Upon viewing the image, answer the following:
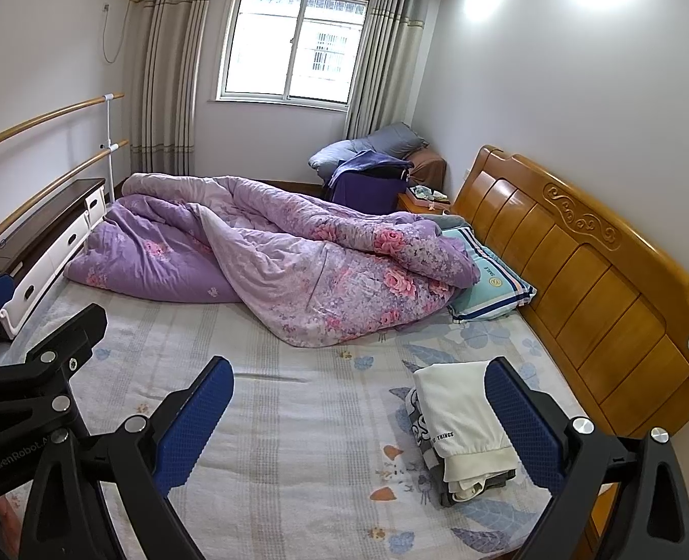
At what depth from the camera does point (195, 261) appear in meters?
1.104

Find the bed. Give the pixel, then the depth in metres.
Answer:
(305,450), 0.710 metres

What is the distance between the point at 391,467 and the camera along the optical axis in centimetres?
70.1

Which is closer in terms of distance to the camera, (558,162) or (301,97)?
(558,162)

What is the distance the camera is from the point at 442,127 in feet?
8.126

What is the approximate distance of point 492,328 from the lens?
1.207 m

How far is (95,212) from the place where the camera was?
77.96 inches

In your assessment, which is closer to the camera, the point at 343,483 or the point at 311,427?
the point at 343,483

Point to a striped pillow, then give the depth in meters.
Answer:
(494, 287), 1.281 meters

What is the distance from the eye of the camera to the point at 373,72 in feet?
8.893

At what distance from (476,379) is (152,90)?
144.21 inches

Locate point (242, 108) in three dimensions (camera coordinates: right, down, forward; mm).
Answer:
(-1104, -1817, 2880)

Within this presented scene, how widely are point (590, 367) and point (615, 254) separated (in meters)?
0.441

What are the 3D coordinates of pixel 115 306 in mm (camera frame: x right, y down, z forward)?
(-847, 103, 936)

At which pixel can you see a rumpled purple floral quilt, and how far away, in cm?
(281,261), 112.5 cm

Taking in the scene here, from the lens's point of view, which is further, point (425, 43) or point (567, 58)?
point (425, 43)

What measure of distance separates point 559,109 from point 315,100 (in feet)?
8.466

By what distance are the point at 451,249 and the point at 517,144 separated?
1014 mm

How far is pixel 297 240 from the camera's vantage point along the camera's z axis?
4.014 feet

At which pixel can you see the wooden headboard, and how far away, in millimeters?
[601, 297], 896 millimeters

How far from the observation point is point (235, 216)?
1.465m
